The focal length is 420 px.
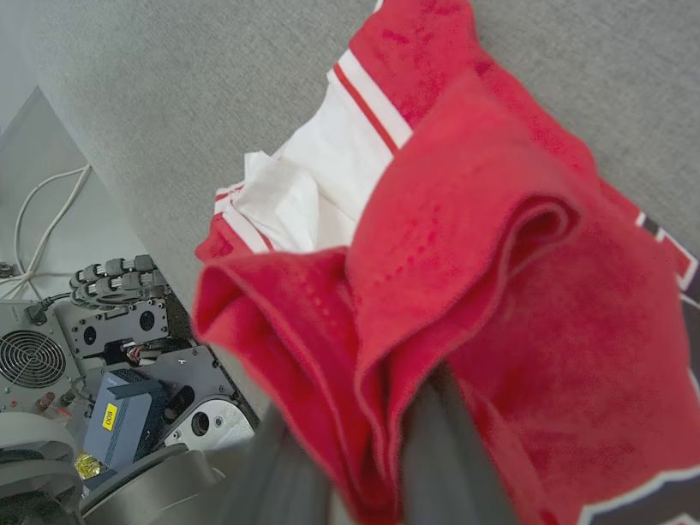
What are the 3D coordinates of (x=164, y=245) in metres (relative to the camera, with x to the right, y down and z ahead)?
(-0.116, -0.011, 0.262)

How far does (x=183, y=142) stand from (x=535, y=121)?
0.659 feet

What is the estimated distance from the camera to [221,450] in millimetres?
472

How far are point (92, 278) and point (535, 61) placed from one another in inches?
20.29

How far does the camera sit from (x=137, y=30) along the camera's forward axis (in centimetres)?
28.1

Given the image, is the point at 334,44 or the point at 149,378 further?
the point at 149,378

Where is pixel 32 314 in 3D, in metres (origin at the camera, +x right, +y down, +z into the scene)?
(-0.537, 0.088, 0.710)

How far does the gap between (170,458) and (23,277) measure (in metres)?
0.652

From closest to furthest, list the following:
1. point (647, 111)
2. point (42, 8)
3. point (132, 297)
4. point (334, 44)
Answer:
point (647, 111) → point (334, 44) → point (42, 8) → point (132, 297)

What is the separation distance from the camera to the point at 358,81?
18.7 centimetres

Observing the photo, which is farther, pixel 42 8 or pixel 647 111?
pixel 42 8

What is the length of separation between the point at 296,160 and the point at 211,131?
7.7 centimetres

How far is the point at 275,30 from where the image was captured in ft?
0.757

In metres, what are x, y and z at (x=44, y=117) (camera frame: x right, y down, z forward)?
(-0.618, -0.293, 0.834)

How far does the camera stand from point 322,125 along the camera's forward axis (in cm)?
19.7

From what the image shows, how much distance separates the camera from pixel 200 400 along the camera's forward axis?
49.5 centimetres

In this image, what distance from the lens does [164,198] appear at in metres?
0.263

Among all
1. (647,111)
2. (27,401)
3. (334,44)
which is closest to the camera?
(647,111)

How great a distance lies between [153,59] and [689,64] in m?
0.293

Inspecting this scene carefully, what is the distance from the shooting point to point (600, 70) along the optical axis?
0.537ft

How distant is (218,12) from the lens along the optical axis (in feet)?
0.822

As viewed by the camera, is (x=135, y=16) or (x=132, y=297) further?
(x=132, y=297)

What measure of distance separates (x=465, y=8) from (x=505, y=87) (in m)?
0.038
